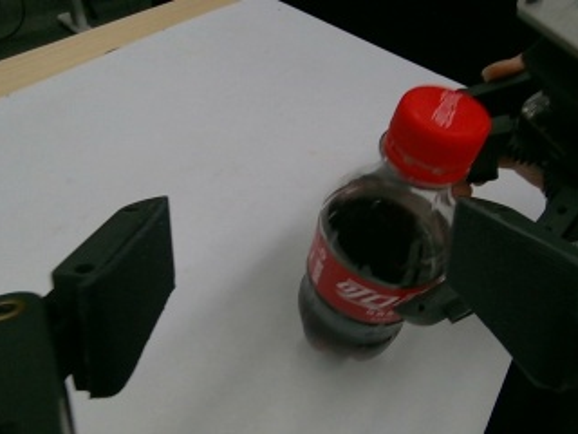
For the slowest grab of the red cap @ (438, 131), should the gripper parked at the left or right edge of the picture be used?

Left

Suppose you tipped the photo onto its side so its top edge faced right. Which of the bottle @ (376, 257) or the red cap @ (438, 131) would sit nearer the left edge?

The bottle

Trimming the image from the top edge downward, which of the bottle @ (376, 257) or the red cap @ (438, 131) stays visible longer?

The bottle

